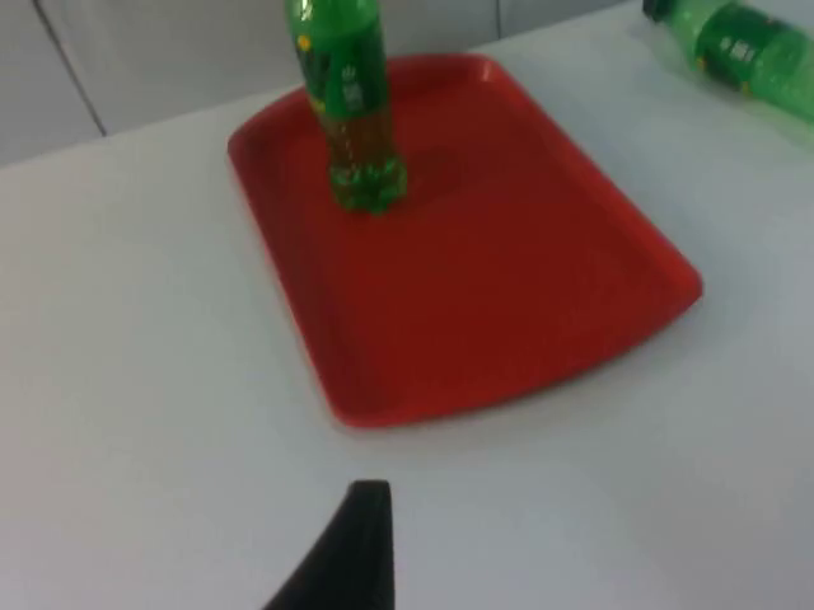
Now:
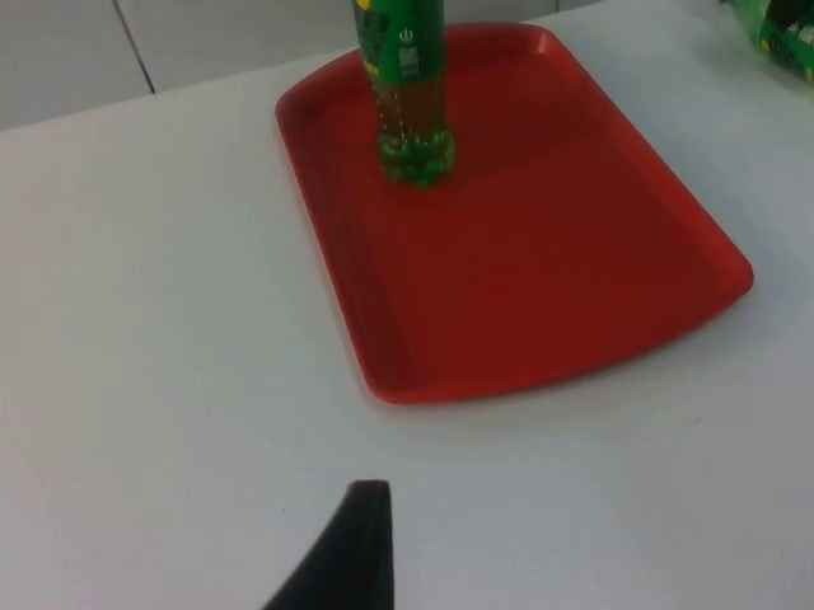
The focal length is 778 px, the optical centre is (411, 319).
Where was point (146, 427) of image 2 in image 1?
[111, 471]
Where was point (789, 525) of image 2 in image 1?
[752, 522]
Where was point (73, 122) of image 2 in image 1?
[24, 171]
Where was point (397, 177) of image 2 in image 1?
[351, 206]
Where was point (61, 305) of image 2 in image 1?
[19, 354]
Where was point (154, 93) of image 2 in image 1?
[104, 135]
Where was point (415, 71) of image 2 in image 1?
[360, 106]
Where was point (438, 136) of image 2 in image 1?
[389, 165]
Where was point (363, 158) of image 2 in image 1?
[317, 190]
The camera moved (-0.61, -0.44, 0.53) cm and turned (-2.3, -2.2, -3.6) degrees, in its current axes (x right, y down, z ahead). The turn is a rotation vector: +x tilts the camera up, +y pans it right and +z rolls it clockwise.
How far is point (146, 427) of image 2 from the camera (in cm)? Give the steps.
Same point in image 1: (111, 471)
Lens distortion: small
Without the rotation = (111, 471) rotated by (2.3, 2.2, 3.6) degrees = (139, 419)
Disparity in y = 419 - 427 = -8 px, too small to triangulate
Depth ≈ 48.2 cm
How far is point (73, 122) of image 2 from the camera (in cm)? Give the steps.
Same point in image 1: (24, 171)
Lens distortion: small
Without the rotation = (24, 171) rotated by (2.3, 2.2, 3.6) degrees = (68, 118)
Disparity in x = 68 - 73 = -5 px, too small to triangulate
Depth ≈ 70.0 cm
